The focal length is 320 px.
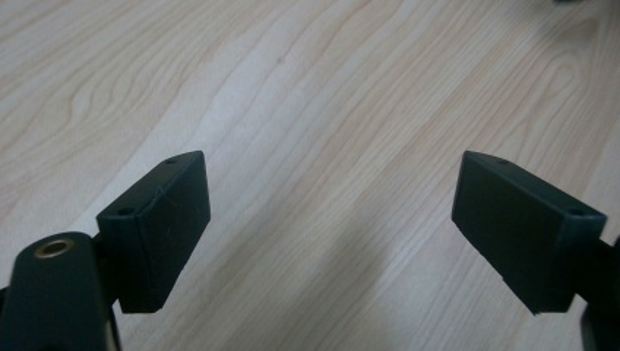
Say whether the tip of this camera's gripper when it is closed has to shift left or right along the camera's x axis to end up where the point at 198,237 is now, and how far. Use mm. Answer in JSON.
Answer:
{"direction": "left", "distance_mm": 43}

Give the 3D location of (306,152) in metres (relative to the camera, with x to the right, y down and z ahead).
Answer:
(-0.002, -0.010, 0.140)

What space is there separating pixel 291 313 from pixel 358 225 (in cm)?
4.3

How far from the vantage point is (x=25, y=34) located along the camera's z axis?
14.6 centimetres

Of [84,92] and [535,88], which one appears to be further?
[535,88]

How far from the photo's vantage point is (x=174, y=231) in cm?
7.9

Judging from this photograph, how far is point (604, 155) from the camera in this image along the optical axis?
161 mm

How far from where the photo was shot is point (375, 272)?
0.124 meters

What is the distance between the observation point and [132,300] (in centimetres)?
7.0

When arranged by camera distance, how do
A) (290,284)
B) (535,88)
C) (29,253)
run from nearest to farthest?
(29,253) < (290,284) < (535,88)

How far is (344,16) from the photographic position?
0.175 m

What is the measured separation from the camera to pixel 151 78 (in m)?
0.146

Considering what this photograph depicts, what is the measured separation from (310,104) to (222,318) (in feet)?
0.319

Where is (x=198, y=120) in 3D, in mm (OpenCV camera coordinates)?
(-49, -24, 140)

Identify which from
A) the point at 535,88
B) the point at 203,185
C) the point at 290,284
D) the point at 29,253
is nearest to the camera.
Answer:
the point at 29,253

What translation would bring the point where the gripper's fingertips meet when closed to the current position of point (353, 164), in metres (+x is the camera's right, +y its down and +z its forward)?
(0.009, -0.007, 0.029)

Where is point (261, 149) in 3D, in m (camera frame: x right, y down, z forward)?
(-0.021, -0.011, 0.138)

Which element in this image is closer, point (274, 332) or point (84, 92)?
point (274, 332)

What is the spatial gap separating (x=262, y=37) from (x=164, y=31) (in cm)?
4.8

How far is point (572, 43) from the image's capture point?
0.191 m

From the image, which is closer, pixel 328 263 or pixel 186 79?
pixel 328 263

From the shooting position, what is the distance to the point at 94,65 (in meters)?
0.145

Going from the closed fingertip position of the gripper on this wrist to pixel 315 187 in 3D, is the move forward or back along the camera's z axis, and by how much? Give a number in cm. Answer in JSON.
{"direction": "forward", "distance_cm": 2.3}

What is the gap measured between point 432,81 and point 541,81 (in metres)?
0.067

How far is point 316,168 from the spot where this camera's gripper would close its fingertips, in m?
0.027

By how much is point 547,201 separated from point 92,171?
0.150 metres

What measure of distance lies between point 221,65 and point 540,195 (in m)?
0.138
